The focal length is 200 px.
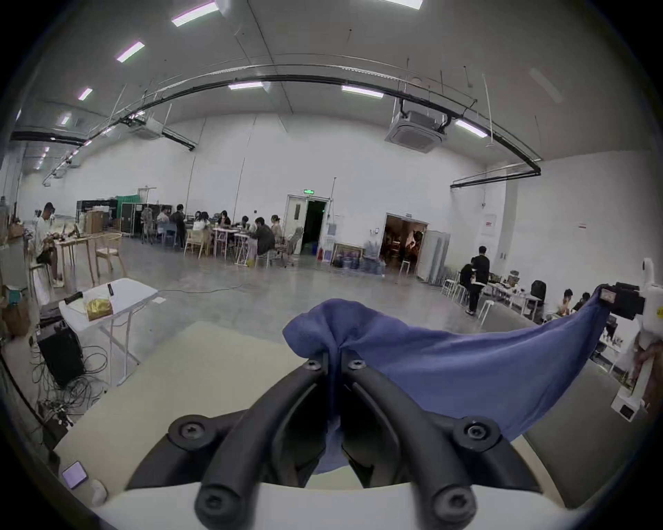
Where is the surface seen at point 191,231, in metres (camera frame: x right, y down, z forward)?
(-3.407, -0.830, 3.971)

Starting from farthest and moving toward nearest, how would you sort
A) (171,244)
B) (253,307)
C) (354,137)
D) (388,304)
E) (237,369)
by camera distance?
(354,137) > (171,244) > (388,304) > (253,307) > (237,369)

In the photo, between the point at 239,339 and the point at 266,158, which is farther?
the point at 266,158

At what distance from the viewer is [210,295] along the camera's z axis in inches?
101.05

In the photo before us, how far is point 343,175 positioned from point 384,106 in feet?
9.082

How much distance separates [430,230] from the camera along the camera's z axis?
20.694 ft

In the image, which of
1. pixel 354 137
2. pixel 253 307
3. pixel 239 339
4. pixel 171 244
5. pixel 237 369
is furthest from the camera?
pixel 354 137

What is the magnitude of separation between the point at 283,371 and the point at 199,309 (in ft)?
6.098

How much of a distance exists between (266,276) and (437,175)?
687.5cm

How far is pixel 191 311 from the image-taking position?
1.985 m

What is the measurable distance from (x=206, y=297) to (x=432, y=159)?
26.477ft

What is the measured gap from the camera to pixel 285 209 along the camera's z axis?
656.8 centimetres

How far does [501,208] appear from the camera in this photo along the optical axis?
17.497 ft

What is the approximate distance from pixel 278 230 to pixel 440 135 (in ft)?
14.745

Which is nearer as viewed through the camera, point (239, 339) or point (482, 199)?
point (239, 339)

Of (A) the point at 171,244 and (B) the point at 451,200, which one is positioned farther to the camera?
(B) the point at 451,200

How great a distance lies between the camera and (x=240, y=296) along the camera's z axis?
9.236 feet

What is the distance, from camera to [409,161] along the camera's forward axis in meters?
6.193

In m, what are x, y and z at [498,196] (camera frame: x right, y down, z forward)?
(6.388, -2.668, 5.437)

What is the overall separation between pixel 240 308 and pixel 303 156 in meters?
5.792

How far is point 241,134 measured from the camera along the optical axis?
5907mm

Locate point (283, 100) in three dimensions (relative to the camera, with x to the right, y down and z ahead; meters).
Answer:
(-1.515, -5.220, 4.639)

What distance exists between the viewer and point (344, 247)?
638.2cm
